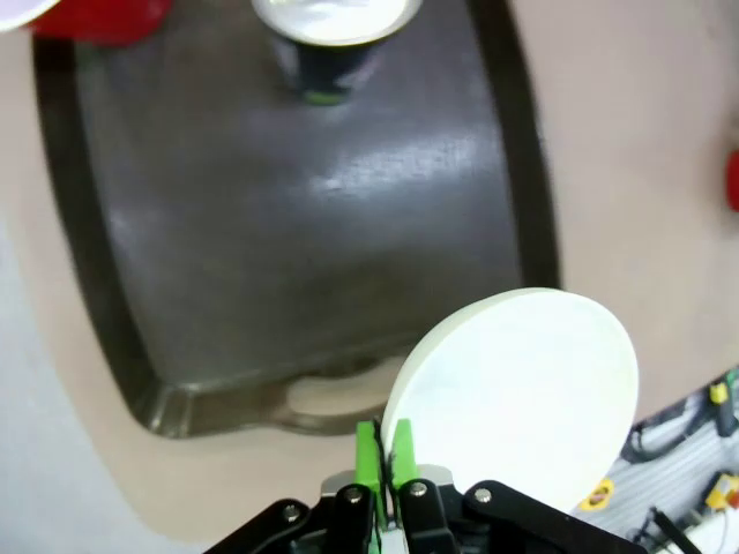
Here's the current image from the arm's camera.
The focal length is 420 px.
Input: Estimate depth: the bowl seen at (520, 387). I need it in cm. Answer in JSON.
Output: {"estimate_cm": 15.9}
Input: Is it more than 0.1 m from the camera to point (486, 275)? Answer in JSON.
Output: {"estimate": true}
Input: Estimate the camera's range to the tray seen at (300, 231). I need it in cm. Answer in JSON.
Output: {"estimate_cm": 24.0}
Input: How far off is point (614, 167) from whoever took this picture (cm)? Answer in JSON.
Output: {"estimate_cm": 26.3}
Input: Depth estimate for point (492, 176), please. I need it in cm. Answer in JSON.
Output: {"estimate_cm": 24.5}
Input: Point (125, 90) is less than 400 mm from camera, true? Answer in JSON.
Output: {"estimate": true}
